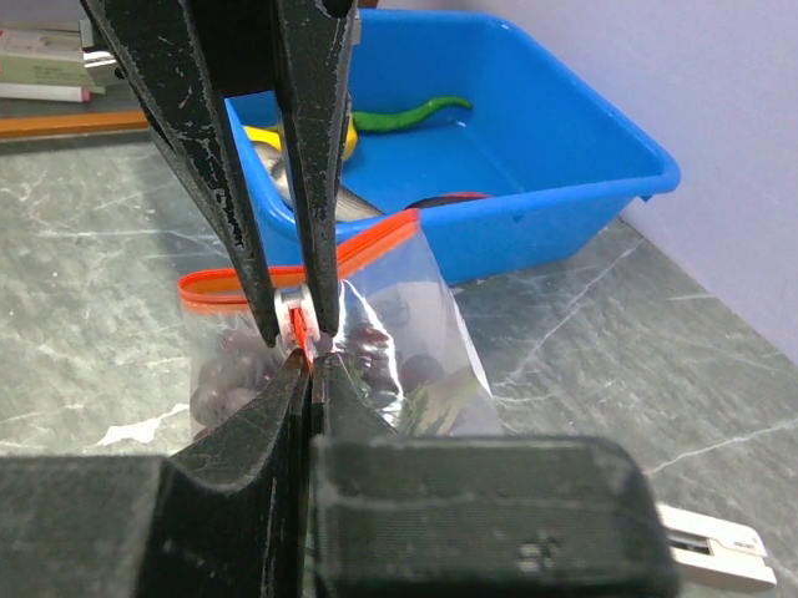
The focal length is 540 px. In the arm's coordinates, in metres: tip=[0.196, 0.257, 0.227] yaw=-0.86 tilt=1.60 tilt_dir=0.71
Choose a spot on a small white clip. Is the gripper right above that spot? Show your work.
Small white clip: at (717, 547)
Spot straight below the gripper: (315, 364)
Offset right in the image: about 0.307 m
Offset up in the image: about 0.027 m (measured parallel to the ground, though from here the point appears below the landing spot)
Image right, in the arm's axes = (cos(yaw), sin(yaw)) = (cos(-0.86), sin(-0.86)) = (0.652, -0.758)
Image up, in the arm's axes = (-sin(yaw), cos(yaw)) = (0.758, 0.652)
Move = offset right * image right + offset up * image up = 0.307 * (0.652, -0.758) + 0.027 * (0.758, 0.652) = (0.221, -0.215) m
Target = tip + move = (0.196, 0.257) + (0.221, -0.215) = (0.417, 0.042) m
Distance to move = sqrt(0.221^2 + (-0.215)^2) = 0.308 m
Lined up (within 0.02 m)? 0.308 >= 0.02, so no
